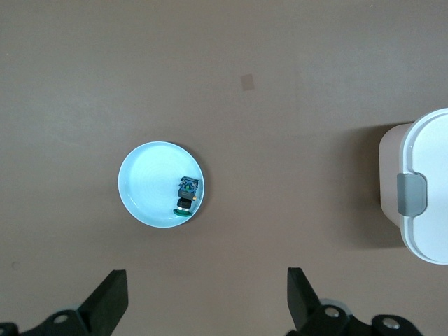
I need the offset from my fingertips to the white box near [423, 189] along my own left/right, up/down and forward/back axes.
=> Go 11.9 inches to the right, 0.6 inches up and 9.3 inches forward.
